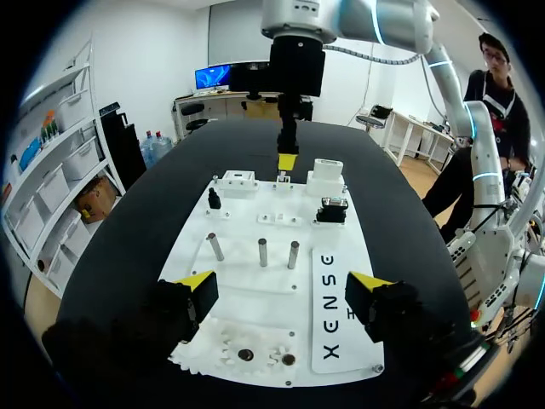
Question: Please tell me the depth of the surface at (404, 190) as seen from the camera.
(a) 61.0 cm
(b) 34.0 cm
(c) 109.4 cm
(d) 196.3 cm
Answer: (b) 34.0 cm

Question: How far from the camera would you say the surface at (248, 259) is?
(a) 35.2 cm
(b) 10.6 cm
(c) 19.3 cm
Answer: (c) 19.3 cm

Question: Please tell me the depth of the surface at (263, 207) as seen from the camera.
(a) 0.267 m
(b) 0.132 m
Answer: (a) 0.267 m

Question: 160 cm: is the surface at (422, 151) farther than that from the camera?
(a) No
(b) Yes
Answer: (b) Yes

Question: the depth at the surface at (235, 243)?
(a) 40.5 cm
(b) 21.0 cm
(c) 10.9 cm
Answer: (b) 21.0 cm

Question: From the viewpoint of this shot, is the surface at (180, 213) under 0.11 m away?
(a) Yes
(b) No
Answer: (b) No

